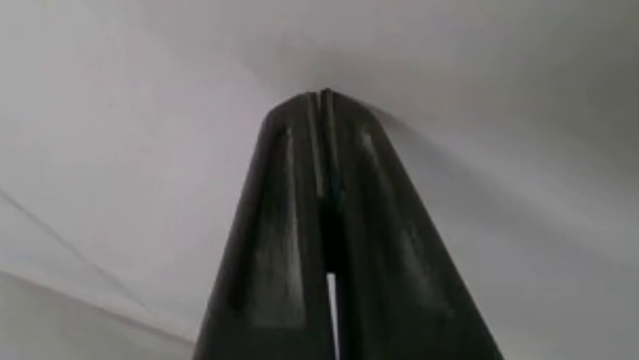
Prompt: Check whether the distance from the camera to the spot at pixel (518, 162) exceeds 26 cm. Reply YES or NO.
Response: NO.

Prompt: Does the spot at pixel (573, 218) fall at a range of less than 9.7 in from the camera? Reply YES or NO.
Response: YES.

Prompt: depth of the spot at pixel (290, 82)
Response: 12.8 cm.

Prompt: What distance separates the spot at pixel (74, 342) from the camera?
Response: 87.9 cm.

